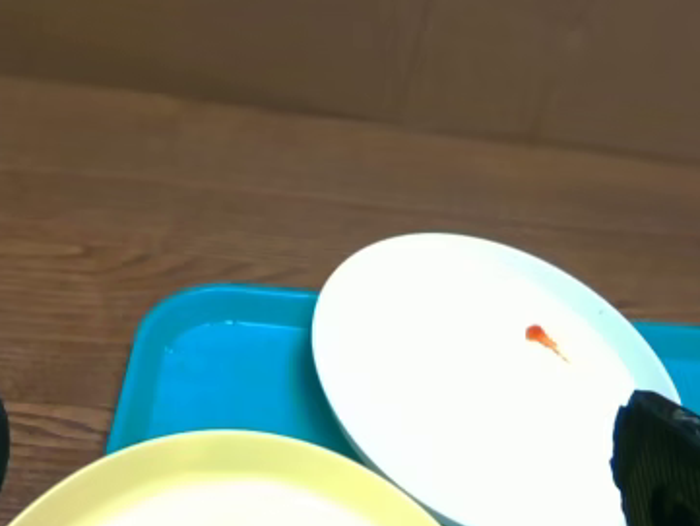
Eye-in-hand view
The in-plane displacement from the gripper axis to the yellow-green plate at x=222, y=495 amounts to 33 millimetres left and 132 millimetres down.
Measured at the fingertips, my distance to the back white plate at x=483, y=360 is 273 millimetres.
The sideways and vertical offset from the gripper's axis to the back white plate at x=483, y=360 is 95 millimetres right and 160 millimetres down.
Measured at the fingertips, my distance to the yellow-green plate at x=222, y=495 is 164 millimetres.
